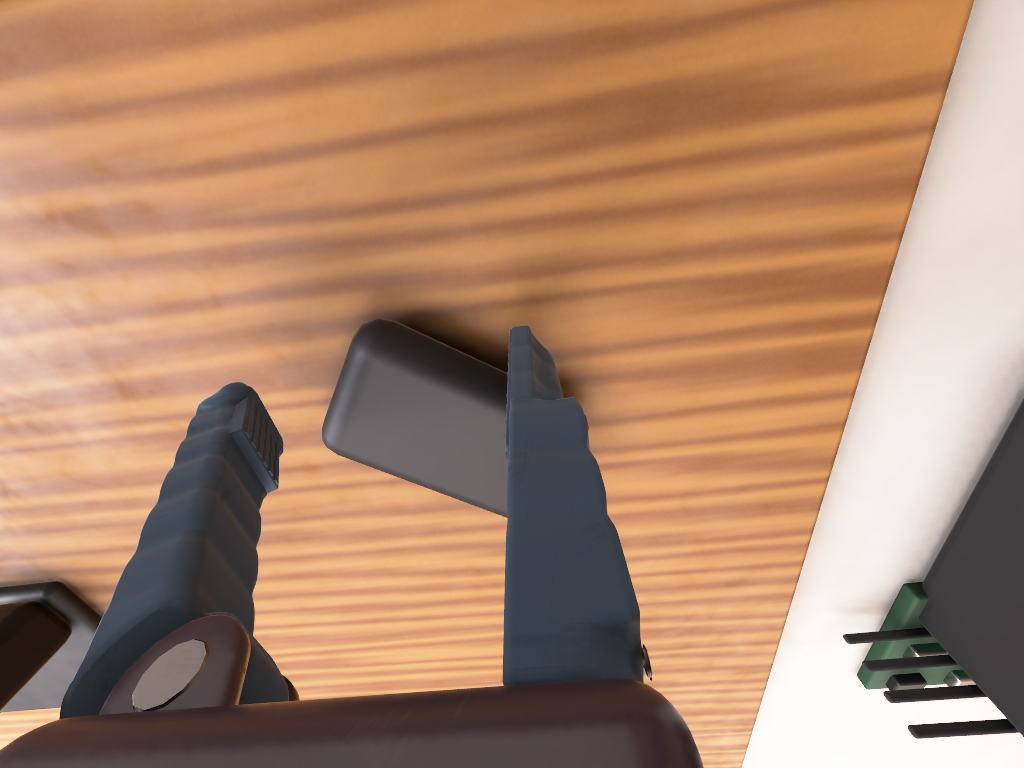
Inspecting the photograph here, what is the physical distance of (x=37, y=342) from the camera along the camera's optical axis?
0.713ft

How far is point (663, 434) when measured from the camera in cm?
24.6

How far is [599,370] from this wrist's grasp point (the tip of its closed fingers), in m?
0.06

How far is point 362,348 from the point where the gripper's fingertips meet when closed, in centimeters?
7.4

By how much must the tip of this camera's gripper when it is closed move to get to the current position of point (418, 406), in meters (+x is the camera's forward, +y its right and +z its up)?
(0.006, -0.049, -0.023)

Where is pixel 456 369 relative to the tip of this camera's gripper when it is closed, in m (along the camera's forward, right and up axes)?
(0.002, -0.029, -0.004)

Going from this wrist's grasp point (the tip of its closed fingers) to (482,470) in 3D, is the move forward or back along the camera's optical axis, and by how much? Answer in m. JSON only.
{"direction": "forward", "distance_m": 0.026}

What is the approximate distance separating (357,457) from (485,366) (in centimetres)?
8.9

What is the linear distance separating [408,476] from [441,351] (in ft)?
0.26

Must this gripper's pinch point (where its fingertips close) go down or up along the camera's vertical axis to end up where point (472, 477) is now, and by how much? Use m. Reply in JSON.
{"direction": "down", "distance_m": 0.066}

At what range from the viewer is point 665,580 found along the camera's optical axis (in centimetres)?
31.6

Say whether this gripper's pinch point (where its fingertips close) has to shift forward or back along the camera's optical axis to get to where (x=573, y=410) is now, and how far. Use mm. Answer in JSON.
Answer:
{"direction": "back", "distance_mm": 82}

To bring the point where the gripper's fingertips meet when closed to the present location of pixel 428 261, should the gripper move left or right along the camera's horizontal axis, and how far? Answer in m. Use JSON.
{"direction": "left", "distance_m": 0.043}

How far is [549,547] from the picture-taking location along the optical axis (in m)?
0.07

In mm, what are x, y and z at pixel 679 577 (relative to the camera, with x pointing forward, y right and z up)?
(315, 137, -158)

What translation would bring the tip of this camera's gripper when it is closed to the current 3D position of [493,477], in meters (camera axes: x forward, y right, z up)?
(0.028, -0.011, -0.066)

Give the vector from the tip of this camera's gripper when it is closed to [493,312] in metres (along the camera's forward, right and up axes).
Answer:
(0.014, -0.011, 0.027)

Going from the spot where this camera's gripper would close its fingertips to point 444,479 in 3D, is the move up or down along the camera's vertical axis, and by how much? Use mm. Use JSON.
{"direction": "down", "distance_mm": 67}

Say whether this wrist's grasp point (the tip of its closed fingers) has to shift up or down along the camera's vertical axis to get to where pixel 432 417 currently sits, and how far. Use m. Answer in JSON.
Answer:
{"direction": "down", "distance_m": 0.029}

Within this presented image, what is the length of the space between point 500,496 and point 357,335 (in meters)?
0.12
